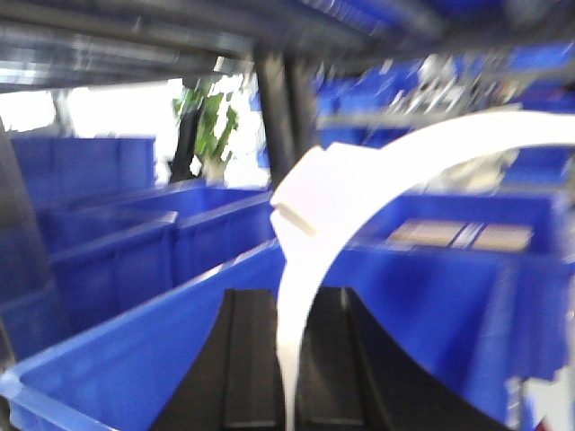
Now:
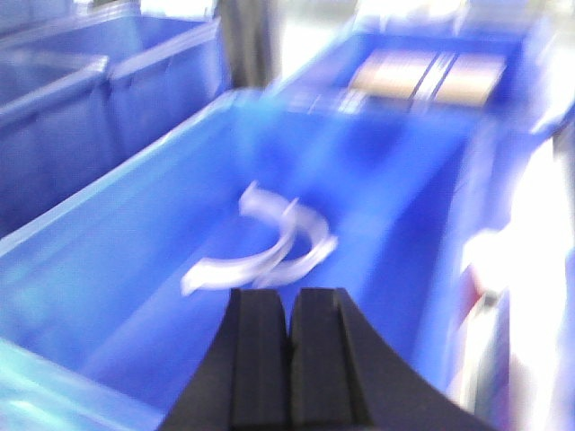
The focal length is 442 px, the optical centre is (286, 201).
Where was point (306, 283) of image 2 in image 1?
hidden
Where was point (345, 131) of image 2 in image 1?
[383, 265]
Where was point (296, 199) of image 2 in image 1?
hidden
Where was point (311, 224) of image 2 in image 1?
hidden
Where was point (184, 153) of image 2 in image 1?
[236, 283]
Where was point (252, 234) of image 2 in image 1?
hidden
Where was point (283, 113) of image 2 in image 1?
hidden
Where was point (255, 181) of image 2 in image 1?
hidden
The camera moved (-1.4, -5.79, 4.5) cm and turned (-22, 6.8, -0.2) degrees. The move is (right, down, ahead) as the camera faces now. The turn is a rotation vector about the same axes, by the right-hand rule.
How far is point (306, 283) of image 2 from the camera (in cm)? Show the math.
Same point in image 1: hidden, so can't triangulate
Estimated depth ≈ 50.1 cm
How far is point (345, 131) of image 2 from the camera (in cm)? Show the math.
Same point in image 1: (383, 265)
Lens distortion: small
With the camera's turn undone = (383, 265) rotated by (22, -6.8, 0.2) degrees = (330, 93)
Disparity in y = 93 - 131 = -38 px
Pixels from centre = 93 - 201 = -108 px
Depth = (focal length · move down - pixels from centre · move ahead) / disparity = (442 · (-5.79) - (-108) · 4.5) / (-38) = (-2559.18 - (-486)) / (-38) = -2073.18 / (-38) = 54.6 cm
